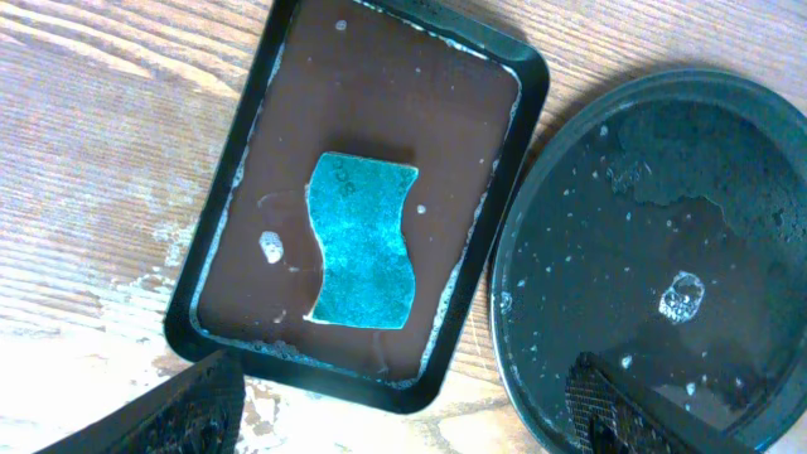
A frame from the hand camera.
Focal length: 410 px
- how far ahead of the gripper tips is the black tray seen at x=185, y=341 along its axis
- ~137 millimetres.
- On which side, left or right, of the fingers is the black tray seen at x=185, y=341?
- Left.
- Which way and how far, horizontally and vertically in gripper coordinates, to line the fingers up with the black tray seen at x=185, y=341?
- Left: 144 millimetres, down: 113 millimetres.
